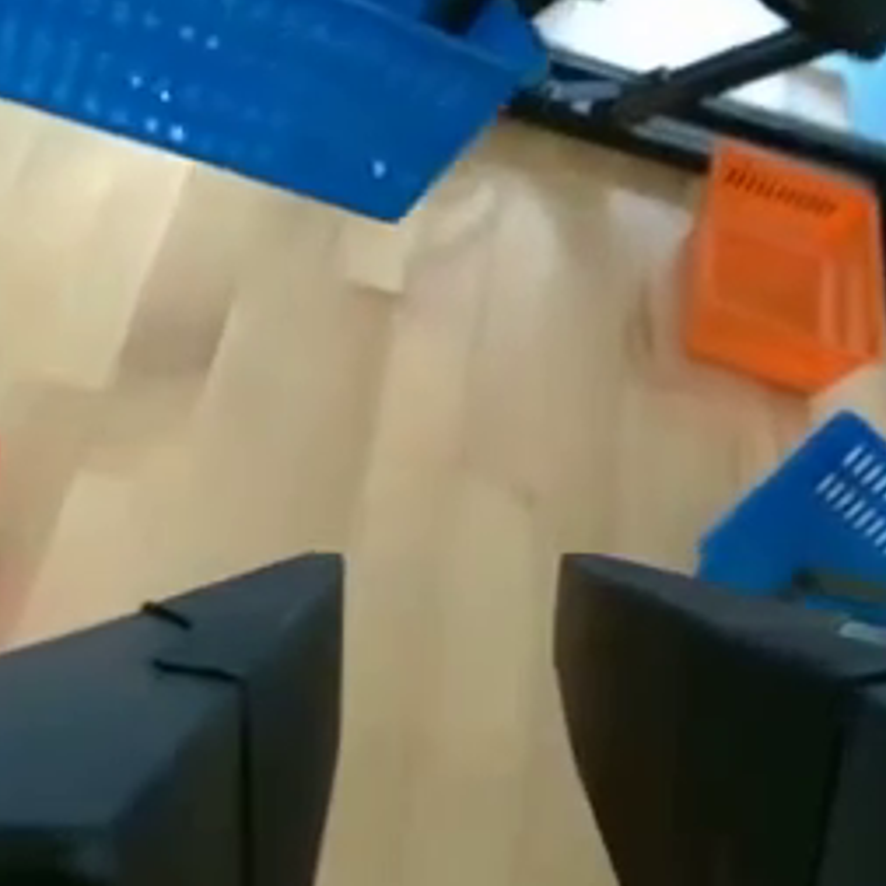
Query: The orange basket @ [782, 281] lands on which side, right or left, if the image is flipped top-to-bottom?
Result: right
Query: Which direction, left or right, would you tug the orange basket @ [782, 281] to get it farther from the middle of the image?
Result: right
